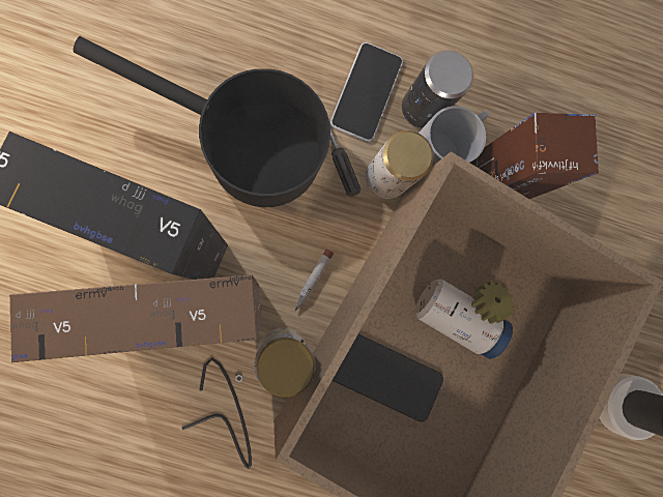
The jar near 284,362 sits 0.56 m from the camera.
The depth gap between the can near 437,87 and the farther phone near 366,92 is 0.11 m.
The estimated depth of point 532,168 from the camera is 0.58 m.
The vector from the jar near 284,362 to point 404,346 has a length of 0.23 m.
